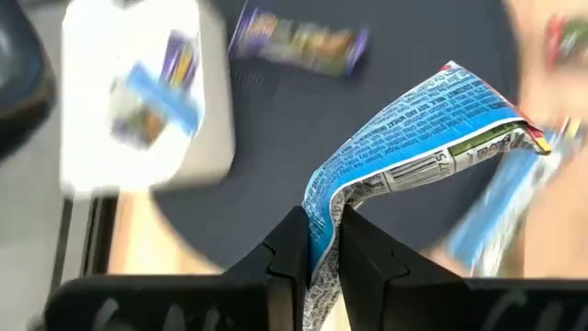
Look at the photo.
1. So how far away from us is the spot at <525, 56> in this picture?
Approximately 223 millimetres
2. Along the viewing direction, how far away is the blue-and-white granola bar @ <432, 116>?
Approximately 91 millimetres
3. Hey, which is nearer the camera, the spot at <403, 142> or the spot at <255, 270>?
The spot at <255, 270>
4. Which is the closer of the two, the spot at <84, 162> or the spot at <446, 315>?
The spot at <446, 315>
